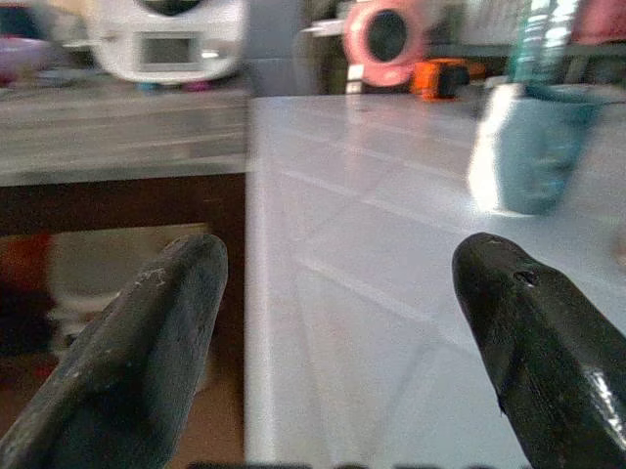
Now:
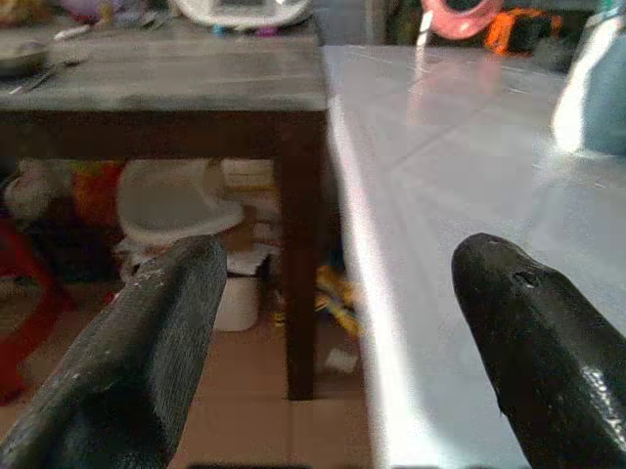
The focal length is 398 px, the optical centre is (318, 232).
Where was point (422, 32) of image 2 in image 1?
[350, 81]
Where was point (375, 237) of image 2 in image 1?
[274, 341]
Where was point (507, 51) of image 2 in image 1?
[432, 98]
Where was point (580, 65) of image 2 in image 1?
[486, 127]
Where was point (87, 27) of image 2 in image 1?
[5, 89]
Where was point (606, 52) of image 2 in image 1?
[506, 116]
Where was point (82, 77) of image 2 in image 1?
out of view
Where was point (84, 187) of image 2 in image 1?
[11, 252]
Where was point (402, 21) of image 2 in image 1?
[333, 69]
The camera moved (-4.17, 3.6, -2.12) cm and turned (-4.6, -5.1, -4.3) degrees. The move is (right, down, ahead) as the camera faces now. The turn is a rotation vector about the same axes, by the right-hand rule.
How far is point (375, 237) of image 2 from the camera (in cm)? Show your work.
In image 1: (274, 341)
Lens distortion: small
Without the rotation = (274, 341) rotated by (4.6, 5.1, 4.3) degrees = (303, 305)
Parallax in x = 303 − 375 = -72 px
Pixels from centre = 303 − 318 = -15 px
Depth = (focal length × move right − pixels from centre × move ahead) / parallax = (398 × (-4.17) − (-15) × (-2.12)) / (-72) = (-1659.66 − 31.8) / (-72) = -1691.46 / (-72) = 23.5 cm
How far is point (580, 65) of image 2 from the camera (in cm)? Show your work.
In image 1: (486, 127)
Lens distortion: small
Without the rotation = (486, 127) rotated by (4.6, 5.1, 4.3) degrees = (544, 102)
Parallax in y = 102 − 65 = 37 px
Pixels from centre = 102 − 232 = -130 px
Depth = (focal length × move down − pixels from centre × move ahead) / parallax = (398 × 3.6 − (-130) × (-2.12)) / 37 = (1432.8 − 275.6) / 37 = 1157.2 / 37 = 31.3 cm
